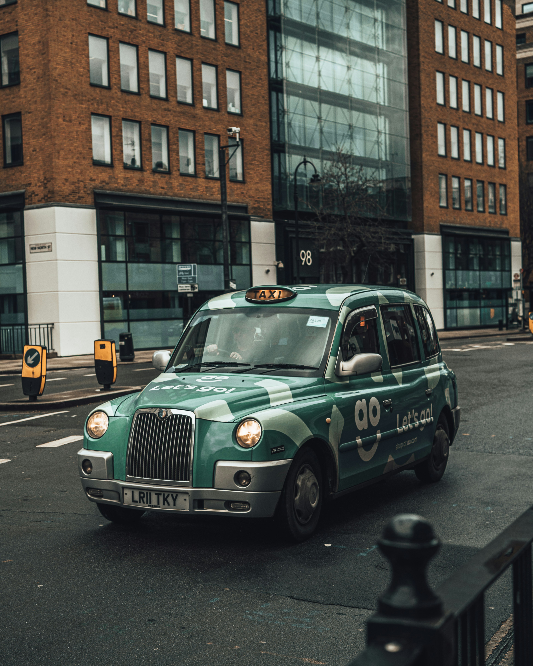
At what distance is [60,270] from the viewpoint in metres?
32.6

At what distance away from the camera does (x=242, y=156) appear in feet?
134

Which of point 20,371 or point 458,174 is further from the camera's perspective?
point 458,174

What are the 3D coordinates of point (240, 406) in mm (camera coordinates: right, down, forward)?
(-190, 529, 6447)

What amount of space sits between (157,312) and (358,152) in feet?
61.2

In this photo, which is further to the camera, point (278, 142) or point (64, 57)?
point (278, 142)

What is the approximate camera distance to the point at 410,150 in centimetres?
5415

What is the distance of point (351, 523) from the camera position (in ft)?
23.7

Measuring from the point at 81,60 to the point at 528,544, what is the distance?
34.3 metres

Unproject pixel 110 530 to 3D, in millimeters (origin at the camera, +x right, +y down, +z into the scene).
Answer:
(-1226, 1553, 6968)

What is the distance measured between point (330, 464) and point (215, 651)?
2.69 meters

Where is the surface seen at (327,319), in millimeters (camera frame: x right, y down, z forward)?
(517, -114, 7582)

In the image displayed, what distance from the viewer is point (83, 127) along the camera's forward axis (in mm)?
33841

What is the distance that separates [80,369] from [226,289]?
1108cm

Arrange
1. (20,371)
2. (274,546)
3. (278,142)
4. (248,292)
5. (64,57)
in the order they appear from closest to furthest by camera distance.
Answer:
(274,546)
(248,292)
(20,371)
(64,57)
(278,142)

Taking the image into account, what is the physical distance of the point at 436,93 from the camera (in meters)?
55.1

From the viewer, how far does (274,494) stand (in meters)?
6.21

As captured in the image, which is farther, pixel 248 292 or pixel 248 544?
pixel 248 292

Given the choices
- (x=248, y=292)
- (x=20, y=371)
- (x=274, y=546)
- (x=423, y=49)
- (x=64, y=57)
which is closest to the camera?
(x=274, y=546)

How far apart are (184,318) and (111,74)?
9.93m

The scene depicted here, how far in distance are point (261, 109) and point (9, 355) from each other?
17.4m

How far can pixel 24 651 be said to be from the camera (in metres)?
4.41

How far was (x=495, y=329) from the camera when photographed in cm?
5433
